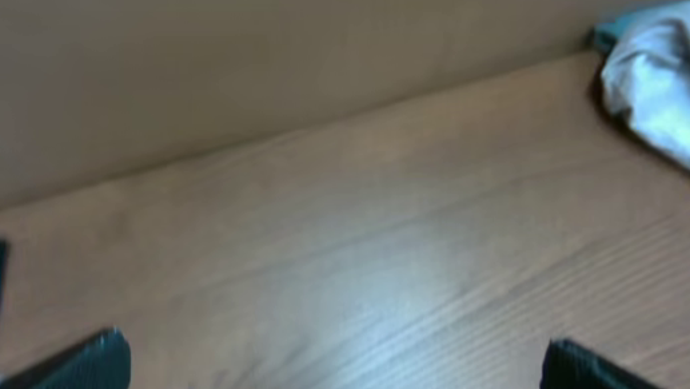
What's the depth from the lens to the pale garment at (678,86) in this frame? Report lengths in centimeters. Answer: Maybe 51.8 cm.
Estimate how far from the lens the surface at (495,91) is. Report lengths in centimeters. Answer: Somewhere near 59.9 cm.
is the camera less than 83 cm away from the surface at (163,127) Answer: Yes
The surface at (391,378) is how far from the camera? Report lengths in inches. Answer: The surface at (391,378) sits about 16.7 in away.
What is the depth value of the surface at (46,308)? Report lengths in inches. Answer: Approximately 17.6 in.
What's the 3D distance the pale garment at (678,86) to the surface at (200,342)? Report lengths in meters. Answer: I get 0.618 m.
